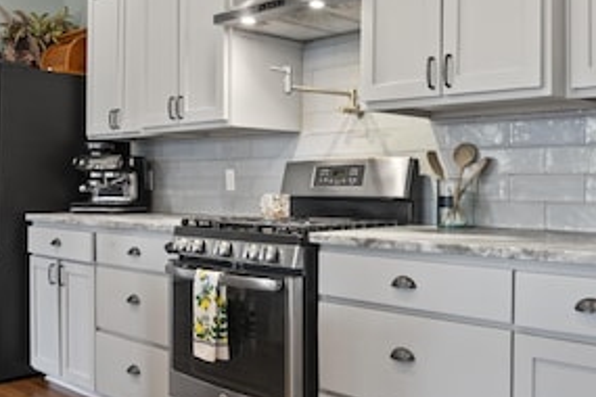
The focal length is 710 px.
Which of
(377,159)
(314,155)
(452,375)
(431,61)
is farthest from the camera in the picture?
(314,155)

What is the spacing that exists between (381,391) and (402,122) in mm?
1217

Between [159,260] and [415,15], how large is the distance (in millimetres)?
1594

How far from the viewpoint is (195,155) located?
4.27 meters

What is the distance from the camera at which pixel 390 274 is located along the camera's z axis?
7.19 feet

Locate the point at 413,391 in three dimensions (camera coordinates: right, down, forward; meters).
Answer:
(0.35, 0.58, 2.13)

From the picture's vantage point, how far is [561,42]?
2.08m

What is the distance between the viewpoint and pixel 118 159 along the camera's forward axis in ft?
14.2

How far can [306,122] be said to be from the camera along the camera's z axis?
352cm

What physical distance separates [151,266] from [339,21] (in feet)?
4.50

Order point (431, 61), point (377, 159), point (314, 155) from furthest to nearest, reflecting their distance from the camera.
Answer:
point (314, 155), point (377, 159), point (431, 61)

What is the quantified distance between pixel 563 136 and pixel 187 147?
250 cm

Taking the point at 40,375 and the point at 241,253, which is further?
the point at 40,375

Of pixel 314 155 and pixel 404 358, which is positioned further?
pixel 314 155

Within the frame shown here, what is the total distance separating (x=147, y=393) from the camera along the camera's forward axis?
337 cm

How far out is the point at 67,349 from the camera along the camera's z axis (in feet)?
13.0

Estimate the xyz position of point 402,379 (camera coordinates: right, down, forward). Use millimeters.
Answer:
(323, 552, 2159)

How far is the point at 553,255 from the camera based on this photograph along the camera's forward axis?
1732 mm

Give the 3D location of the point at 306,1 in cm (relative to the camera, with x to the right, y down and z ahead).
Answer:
(4, -78, 283)

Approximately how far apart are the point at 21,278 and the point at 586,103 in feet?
10.9

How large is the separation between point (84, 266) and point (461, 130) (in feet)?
6.87

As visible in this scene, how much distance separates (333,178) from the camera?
10.2 ft

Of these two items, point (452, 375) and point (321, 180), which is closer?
point (452, 375)
